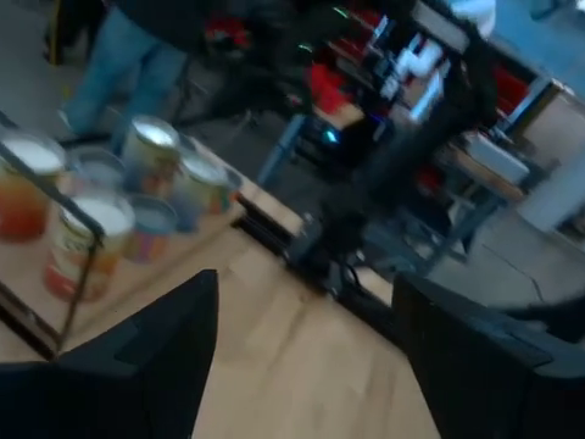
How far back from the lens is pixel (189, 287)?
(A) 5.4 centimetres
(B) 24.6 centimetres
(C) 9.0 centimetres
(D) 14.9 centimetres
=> C
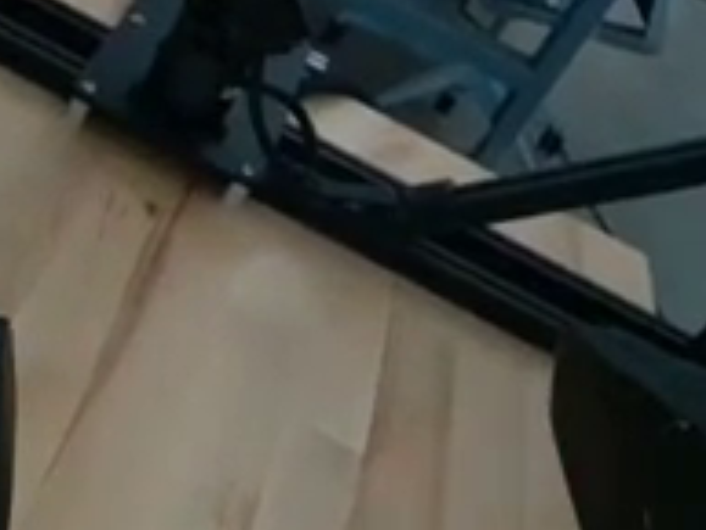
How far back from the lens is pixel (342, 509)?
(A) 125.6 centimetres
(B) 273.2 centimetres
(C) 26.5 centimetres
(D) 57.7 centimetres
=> D
